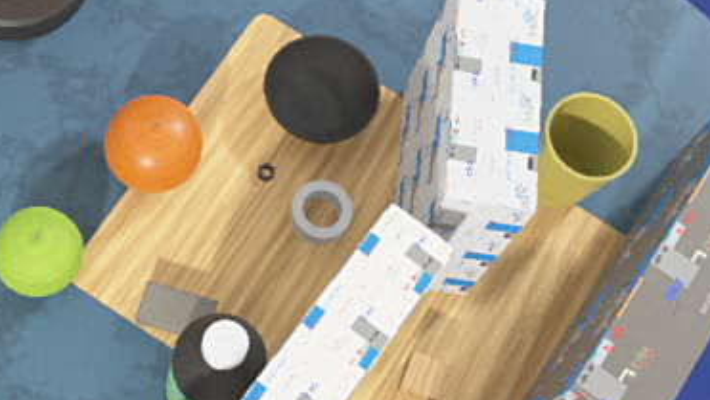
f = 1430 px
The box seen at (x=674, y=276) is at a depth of 976 millimeters.
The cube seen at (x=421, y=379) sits 1098 millimeters from the camera.
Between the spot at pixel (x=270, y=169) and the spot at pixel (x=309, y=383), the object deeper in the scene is the spot at pixel (x=270, y=169).
